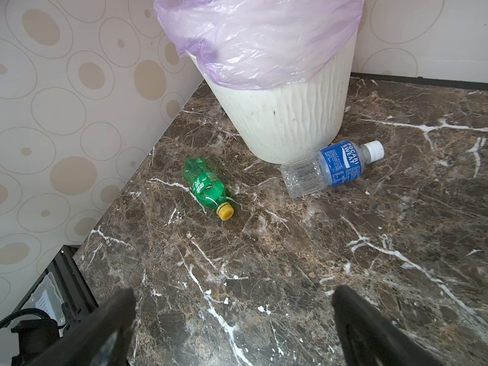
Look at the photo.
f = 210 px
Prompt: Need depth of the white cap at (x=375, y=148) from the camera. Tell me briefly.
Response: 32.6 cm from the camera.

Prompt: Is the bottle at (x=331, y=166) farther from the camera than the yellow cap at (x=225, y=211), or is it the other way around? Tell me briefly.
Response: the yellow cap

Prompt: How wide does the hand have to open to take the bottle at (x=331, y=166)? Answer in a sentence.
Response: I'd put it at 6.1 cm.

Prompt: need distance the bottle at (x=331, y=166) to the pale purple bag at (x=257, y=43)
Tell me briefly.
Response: Straight line: 21.1 cm.

